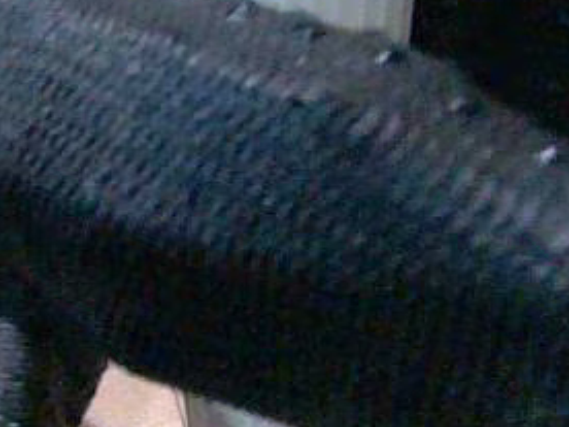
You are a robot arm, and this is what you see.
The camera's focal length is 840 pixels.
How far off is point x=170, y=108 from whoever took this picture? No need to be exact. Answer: 2 inches
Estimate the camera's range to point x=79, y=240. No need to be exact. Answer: 2 inches
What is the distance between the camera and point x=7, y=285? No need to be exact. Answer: 3 inches
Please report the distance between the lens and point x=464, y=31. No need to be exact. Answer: 3 inches
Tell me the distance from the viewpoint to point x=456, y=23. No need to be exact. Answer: 3 inches
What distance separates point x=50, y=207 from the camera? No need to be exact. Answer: 2 inches
